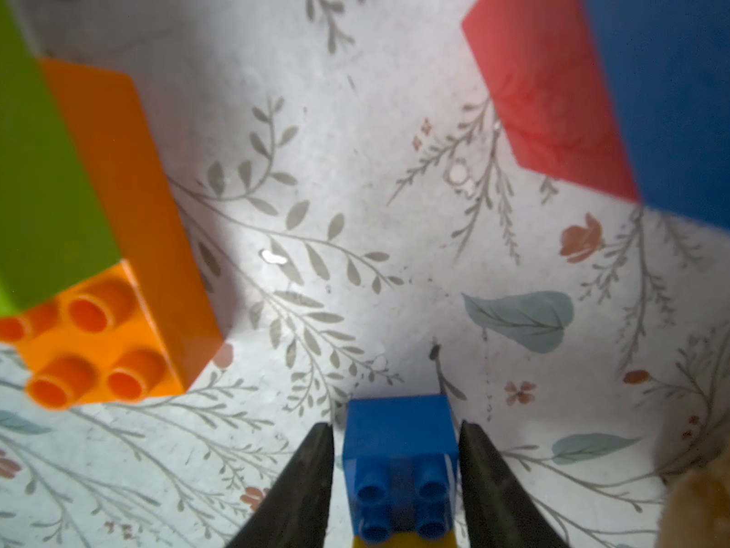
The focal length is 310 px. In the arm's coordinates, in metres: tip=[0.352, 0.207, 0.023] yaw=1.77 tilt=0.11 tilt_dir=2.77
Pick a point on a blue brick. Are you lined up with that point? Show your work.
Blue brick: at (401, 437)
Going straight down, the gripper lands at: (398, 443)
Error right in the image ≈ 0.000 m
Error up in the image ≈ 0.012 m
Image right, in the arm's axes = (cos(yaw), sin(yaw)) = (cos(1.77), sin(1.77)) = (-0.198, 0.980)
Image up, in the arm's axes = (-sin(yaw), cos(yaw)) = (-0.980, -0.198)
Move = error right × image right + error up × image up = 0.000 × (-0.198, 0.980) + 0.012 × (-0.980, -0.198) = (-0.012, -0.002) m
New position = tip + move = (0.352, 0.207) + (-0.012, -0.002) = (0.340, 0.205) m
Length of the move = √((-0.012)² + (-0.002)²) = 0.012 m
Lined up (within 0.02 m)? 0.012 < 0.02, so yes
